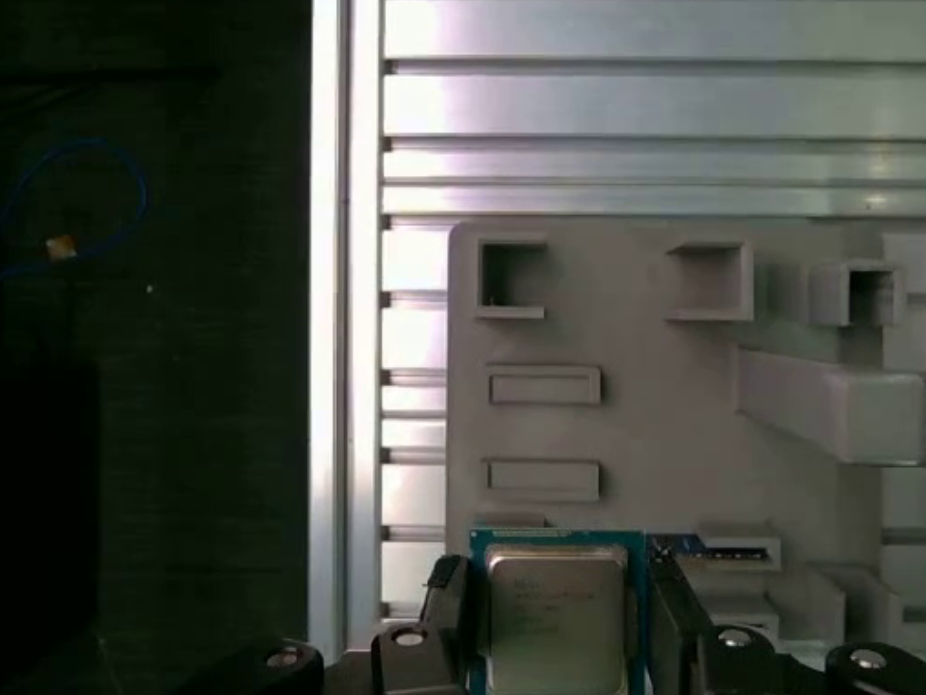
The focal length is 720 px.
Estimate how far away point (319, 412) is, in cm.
36.6
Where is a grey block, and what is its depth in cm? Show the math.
Pixel: (865, 415)
Edges: (823, 447), (836, 365)
Size in the image = √((836 − 823)² + (447 − 365)²) = 83 px
Actual size ≈ 2.7 cm
Distance = focal length × actual size / size in the image = 720 × 2.7 / 83 = 23.4 cm
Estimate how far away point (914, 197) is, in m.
0.365
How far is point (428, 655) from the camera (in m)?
0.102
